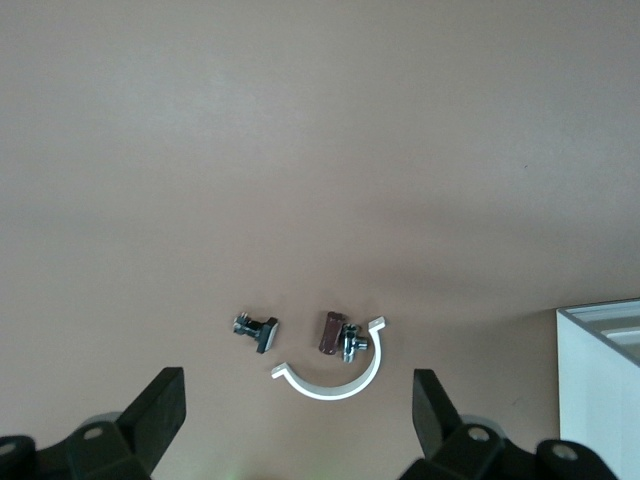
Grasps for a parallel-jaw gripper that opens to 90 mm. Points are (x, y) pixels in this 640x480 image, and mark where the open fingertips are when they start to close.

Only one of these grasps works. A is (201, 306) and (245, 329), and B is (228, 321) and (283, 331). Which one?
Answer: B

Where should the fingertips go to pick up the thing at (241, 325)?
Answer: [[254, 351], [257, 316]]

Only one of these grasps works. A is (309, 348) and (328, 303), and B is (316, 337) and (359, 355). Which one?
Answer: B

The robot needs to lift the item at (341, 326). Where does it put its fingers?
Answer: [[331, 356], [355, 317]]

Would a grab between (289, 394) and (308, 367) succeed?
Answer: No

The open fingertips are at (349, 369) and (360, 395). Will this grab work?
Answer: Yes

